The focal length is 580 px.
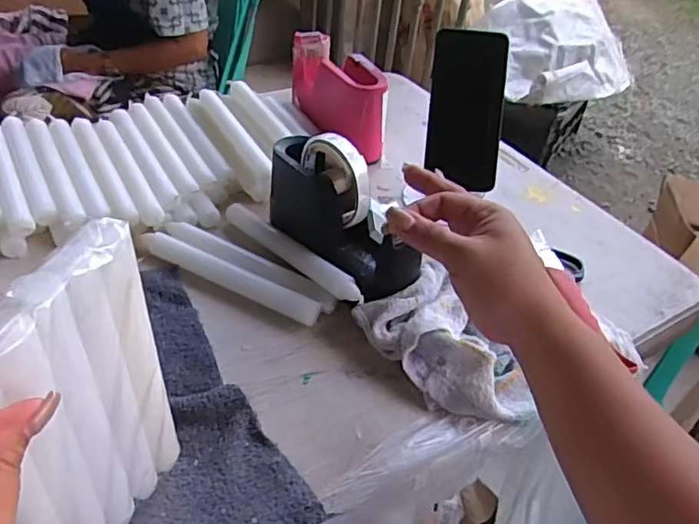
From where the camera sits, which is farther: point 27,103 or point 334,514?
point 27,103

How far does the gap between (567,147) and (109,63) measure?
74.08 inches

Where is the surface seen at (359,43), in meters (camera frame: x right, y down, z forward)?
(0.040, -0.839, 2.223)

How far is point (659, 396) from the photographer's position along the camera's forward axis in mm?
907

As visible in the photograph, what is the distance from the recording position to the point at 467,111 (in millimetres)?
604

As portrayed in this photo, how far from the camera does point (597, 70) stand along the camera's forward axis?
2115mm

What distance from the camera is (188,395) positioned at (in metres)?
0.426

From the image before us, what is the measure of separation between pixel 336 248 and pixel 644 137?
248.5cm

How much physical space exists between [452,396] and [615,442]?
0.451ft

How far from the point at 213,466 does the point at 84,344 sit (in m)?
0.171

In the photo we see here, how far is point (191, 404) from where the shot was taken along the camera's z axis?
421 millimetres

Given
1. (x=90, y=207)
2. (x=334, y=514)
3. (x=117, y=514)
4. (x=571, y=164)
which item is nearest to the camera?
(x=117, y=514)

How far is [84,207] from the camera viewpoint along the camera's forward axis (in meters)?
0.558

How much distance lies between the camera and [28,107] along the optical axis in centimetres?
106.1

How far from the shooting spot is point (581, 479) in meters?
0.345

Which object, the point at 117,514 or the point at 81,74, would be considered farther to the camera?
the point at 81,74

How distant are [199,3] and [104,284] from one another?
1029 millimetres

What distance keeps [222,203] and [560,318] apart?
0.412 m

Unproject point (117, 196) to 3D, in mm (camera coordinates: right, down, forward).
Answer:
(-230, -65, 576)

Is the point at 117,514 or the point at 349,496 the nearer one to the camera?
the point at 117,514

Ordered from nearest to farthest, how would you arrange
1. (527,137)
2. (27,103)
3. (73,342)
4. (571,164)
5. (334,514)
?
(73,342) → (334,514) → (27,103) → (527,137) → (571,164)

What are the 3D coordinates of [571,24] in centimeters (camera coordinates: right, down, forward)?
(80.6, -86.2, 210.6)

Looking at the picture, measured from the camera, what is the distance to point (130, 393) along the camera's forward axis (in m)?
0.314
